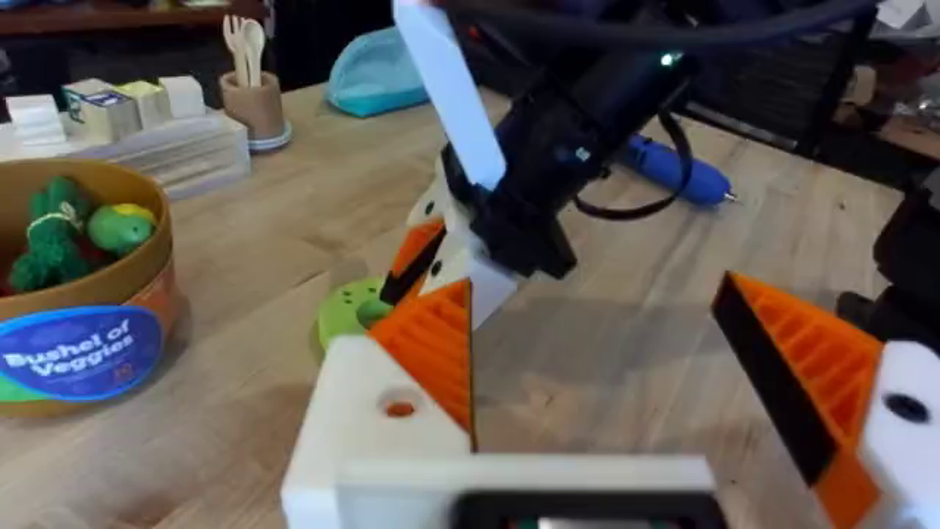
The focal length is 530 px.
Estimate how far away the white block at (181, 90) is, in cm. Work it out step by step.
Real size: about 3.9 cm
Edge pixels: (180, 76), (184, 117)
Size in the image = sqrt((184 - 180)^2 + (117 - 76)^2) = 41 px
Depth = focal length * real size / size in the image = 530 * 3.9 / 41 = 50.4 cm
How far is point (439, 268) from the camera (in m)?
0.290
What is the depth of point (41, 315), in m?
0.248
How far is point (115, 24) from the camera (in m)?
1.247
